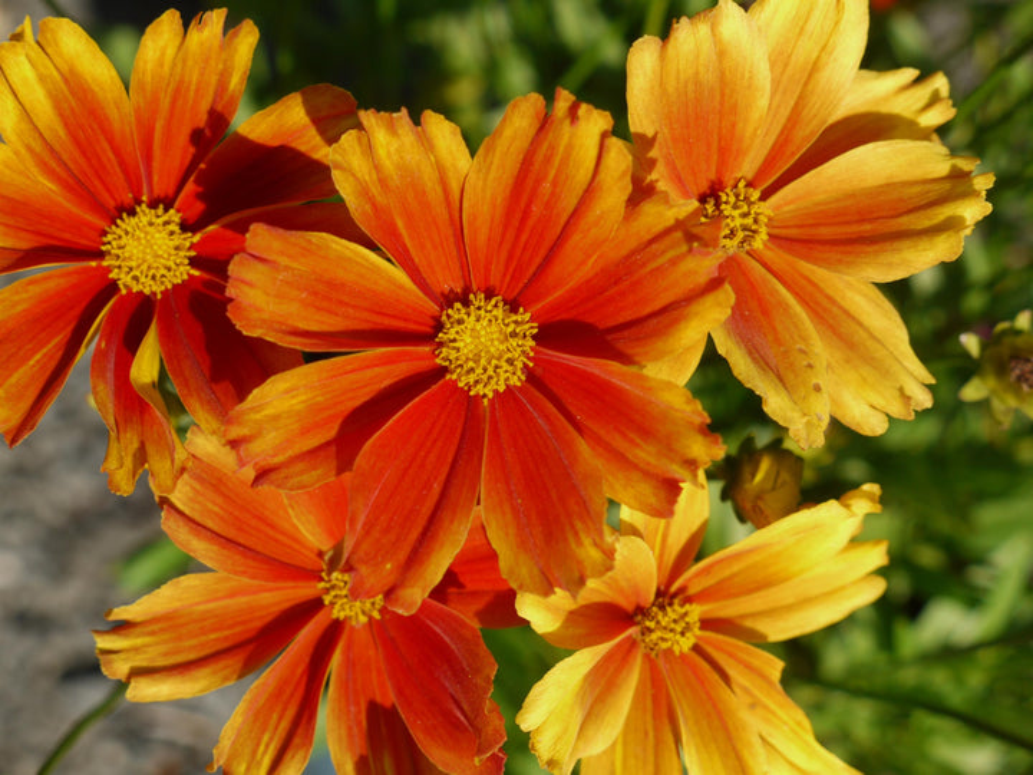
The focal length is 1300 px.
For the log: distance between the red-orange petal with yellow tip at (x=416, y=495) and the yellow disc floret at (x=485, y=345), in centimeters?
Approximately 1.6 centimeters.

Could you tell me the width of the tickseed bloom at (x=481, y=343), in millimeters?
Looks like 50 millimeters.

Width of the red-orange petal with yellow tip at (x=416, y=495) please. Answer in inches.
0.5 inches wide.

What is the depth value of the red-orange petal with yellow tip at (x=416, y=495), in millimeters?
That's 125 millimeters.

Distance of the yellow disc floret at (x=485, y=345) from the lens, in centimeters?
I'd estimate 12.9 centimeters.

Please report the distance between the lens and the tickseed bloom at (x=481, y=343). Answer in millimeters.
Estimated at 129 millimeters.

